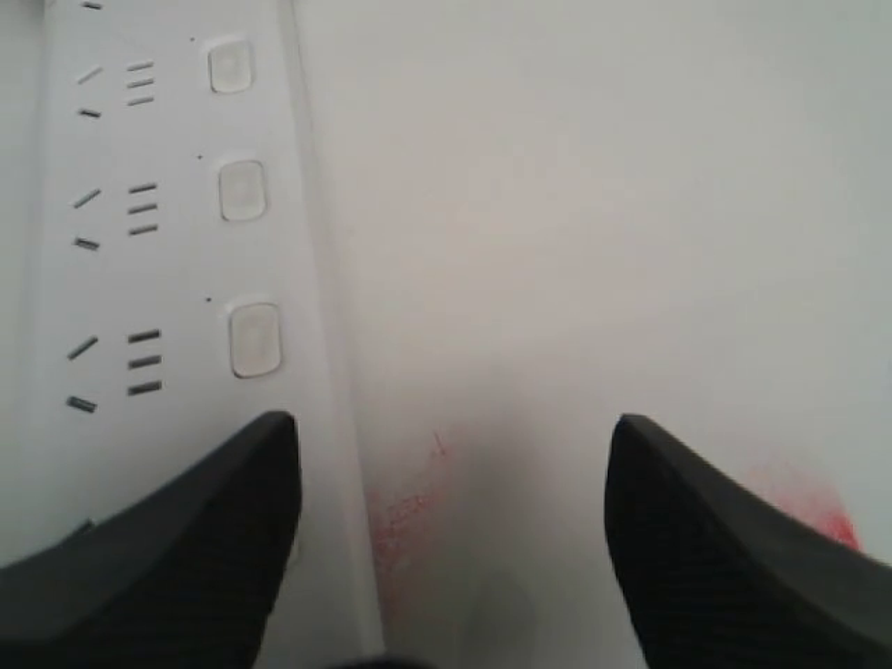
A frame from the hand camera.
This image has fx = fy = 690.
Question: how far is the power strip off the gripper centerline, left or right?
(a) left by 0.06 meters
(b) right by 0.06 meters
Answer: (a) left by 0.06 meters

Question: Check the wrist cam and decide if the hand goes up or down to aim at the power strip.
(a) down
(b) up
Answer: (b) up

Question: Compute the distance along the gripper's forward axis from the finger tips to the power strip.
(a) 0.05 meters
(b) 0.04 meters
Answer: (a) 0.05 meters

